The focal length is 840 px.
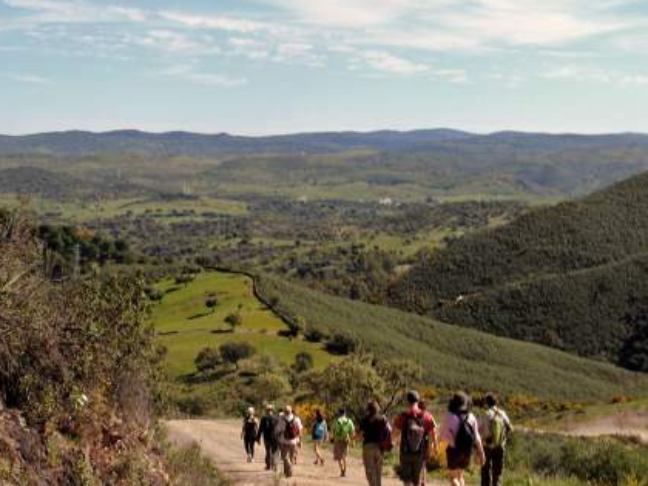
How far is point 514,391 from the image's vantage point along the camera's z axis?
68.4 meters

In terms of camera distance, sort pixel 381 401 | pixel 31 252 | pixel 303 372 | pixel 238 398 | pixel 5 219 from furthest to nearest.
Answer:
1. pixel 303 372
2. pixel 238 398
3. pixel 381 401
4. pixel 5 219
5. pixel 31 252

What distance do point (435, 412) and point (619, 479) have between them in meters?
23.3

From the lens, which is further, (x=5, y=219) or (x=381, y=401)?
(x=381, y=401)

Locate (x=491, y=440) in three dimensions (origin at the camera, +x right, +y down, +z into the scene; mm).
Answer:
(2533, 2991, 12741)

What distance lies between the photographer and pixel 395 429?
1264cm

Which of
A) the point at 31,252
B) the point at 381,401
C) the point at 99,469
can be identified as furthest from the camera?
the point at 381,401

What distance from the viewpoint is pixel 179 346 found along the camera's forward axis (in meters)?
63.2

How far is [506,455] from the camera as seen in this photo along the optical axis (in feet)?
61.4

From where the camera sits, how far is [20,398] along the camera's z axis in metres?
9.25

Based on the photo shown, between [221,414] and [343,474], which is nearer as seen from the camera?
[343,474]

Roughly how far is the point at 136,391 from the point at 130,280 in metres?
2.04

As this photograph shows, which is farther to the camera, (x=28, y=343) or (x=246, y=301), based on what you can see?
(x=246, y=301)

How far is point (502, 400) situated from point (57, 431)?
53.4 meters

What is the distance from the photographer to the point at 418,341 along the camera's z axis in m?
79.0

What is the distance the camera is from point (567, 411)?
51.6m

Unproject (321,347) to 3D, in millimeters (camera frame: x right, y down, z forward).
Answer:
(-180, 8069, 64645)

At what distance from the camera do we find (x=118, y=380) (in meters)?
11.0

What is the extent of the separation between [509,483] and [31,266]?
31.3 feet

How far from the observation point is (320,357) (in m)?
61.5

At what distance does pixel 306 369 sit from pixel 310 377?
31.5ft

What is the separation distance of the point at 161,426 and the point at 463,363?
206 feet

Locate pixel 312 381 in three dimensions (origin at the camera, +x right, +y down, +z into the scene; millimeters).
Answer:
(-587, 7033, 42559)
